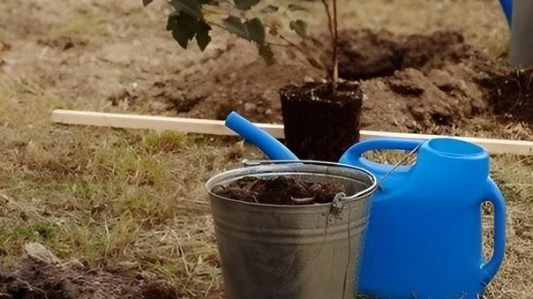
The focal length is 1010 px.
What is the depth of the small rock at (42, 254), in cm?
285.2
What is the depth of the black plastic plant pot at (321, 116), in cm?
366.0
